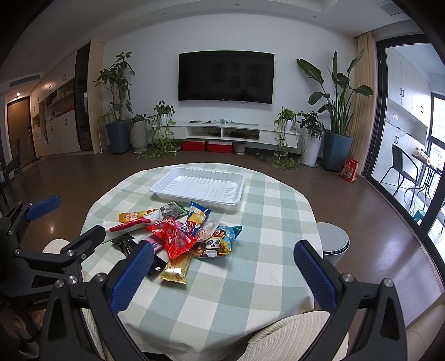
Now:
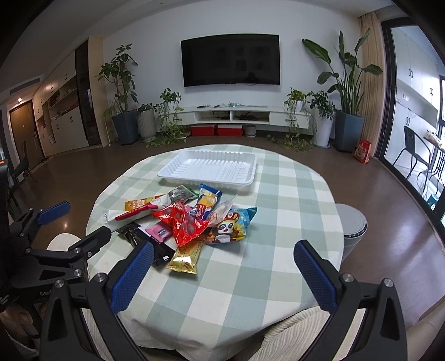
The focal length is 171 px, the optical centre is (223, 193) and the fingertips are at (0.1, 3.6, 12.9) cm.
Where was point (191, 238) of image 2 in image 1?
[182, 252]
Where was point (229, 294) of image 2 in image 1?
[215, 302]
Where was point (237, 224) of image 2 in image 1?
[223, 241]
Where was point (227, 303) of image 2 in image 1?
[214, 310]
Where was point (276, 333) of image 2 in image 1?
[258, 339]
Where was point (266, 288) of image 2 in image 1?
[248, 298]
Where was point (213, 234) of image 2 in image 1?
[201, 249]
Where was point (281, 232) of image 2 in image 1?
[263, 249]
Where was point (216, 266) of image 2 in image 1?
[203, 277]
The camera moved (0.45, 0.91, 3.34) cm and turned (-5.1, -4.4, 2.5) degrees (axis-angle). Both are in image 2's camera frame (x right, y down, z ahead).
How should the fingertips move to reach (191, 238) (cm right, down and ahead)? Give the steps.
In image 1: (182, 252)
Lens distortion: small
With the camera's turn undone = (182, 252) rotated by (5.1, 4.4, -2.5) degrees = (199, 236)
Shift in x = 199 − 191 = 8 px, too small to triangulate
Depth by eye ≈ 27.6 cm
Right of the camera ≈ -5.3 cm
Down from the camera ≈ 7.6 cm
From the fingertips = (right, down, depth) − fingertips = (-5.3, 7.6, 27.6) − (0.1, 3.6, 12.9) = (-5.4, 4.0, 14.7) cm
Is that point where the fingertips would close? no
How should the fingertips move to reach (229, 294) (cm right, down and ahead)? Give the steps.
In image 1: (215, 302)
Lens distortion: too large to triangulate
Depth by eye ≈ 22.7 cm
Right of the camera ≈ 0.9 cm
Down from the camera ≈ 15.4 cm
From the fingertips = (right, down, depth) − fingertips = (0.9, 15.4, 22.7) − (0.1, 3.6, 12.9) = (0.8, 11.8, 9.8) cm
Is that point where the fingertips would close? no
